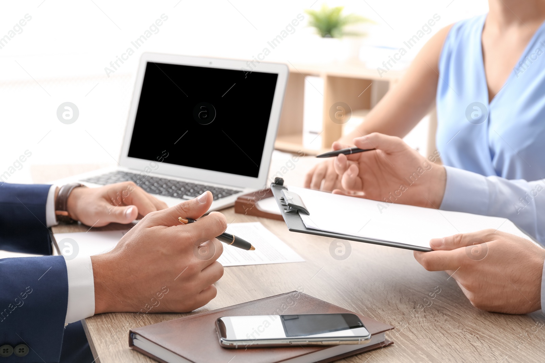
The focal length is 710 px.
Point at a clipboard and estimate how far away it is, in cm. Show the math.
Location: (299, 226)
Opposite edges: (273, 197), (431, 250)
Span in the image = √((431 - 273)² + (250 - 197)²) = 167 px
Actual span ≈ 19.4 cm
Depth = focal length × actual span / span in the image = 710 × 19.4 / 167 = 82.5 cm
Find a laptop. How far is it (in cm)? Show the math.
Location: (199, 128)
Opposite edges: (57, 183), (285, 85)
Span in the image = √((285 - 57)² + (183 - 85)²) = 248 px
Actual span ≈ 41.9 cm
Depth = focal length × actual span / span in the image = 710 × 41.9 / 248 = 120.0 cm
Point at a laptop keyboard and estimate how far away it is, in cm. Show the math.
Location: (162, 185)
Opposite edges: (84, 179), (238, 192)
Span in the image = √((238 - 84)² + (192 - 179)²) = 155 px
Actual span ≈ 25.4 cm
Depth = focal length × actual span / span in the image = 710 × 25.4 / 155 = 116.3 cm
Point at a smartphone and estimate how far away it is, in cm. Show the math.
Location: (291, 331)
Opposite edges: (218, 332), (366, 330)
Span in the image = √((366 - 218)² + (332 - 330)²) = 148 px
Actual span ≈ 14.2 cm
Depth = focal length × actual span / span in the image = 710 × 14.2 / 148 = 68.1 cm
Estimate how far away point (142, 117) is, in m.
1.250
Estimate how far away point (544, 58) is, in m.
1.127
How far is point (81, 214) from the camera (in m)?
0.991
